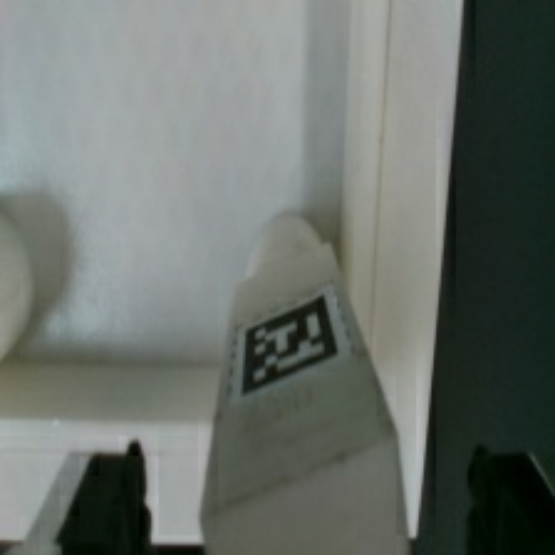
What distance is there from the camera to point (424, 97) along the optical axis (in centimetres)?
11.6

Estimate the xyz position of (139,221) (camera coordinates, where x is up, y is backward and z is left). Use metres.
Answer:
(0.011, -0.148, 0.053)

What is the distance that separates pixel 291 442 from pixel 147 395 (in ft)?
0.31

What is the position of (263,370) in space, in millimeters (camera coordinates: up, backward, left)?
(-12, -84, 4)

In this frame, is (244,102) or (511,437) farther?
(511,437)

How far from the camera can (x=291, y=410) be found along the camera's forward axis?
73 mm

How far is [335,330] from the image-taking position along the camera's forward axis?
3.45 inches

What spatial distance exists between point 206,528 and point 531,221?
0.476 feet

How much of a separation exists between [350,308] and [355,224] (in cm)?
3.3

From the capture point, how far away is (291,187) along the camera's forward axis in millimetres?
146

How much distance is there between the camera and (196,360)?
0.16 m

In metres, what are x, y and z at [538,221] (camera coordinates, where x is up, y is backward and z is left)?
(0.011, -0.153, -0.100)

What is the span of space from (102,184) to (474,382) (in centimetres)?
15.4

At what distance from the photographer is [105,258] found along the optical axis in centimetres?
14.9

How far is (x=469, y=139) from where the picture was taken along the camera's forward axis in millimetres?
147

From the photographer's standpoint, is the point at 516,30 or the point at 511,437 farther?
the point at 511,437

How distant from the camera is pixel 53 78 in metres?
0.14

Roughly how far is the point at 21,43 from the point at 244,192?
0.08 metres

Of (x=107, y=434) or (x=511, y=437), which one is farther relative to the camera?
(x=511, y=437)

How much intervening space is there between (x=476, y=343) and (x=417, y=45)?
8.2cm

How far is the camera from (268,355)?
8.8 cm
